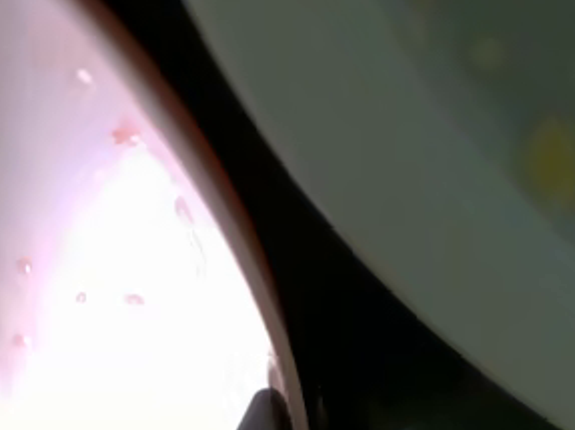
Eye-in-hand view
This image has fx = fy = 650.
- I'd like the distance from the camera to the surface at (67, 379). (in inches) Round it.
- Around 4 in
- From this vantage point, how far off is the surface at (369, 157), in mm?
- Around 74 mm
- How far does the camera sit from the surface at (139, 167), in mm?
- Around 90 mm
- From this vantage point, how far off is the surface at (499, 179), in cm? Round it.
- Around 8 cm
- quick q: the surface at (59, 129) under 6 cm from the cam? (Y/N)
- N
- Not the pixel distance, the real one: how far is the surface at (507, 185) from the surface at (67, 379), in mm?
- Around 79 mm
